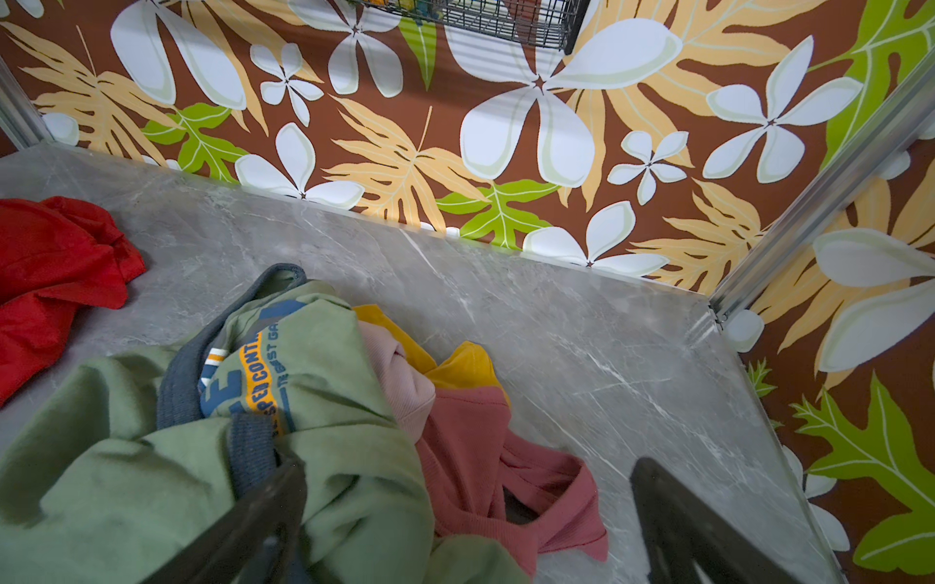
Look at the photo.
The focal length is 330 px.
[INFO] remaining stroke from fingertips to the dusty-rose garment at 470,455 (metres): 0.10
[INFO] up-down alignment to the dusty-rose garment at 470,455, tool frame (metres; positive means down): 0.12
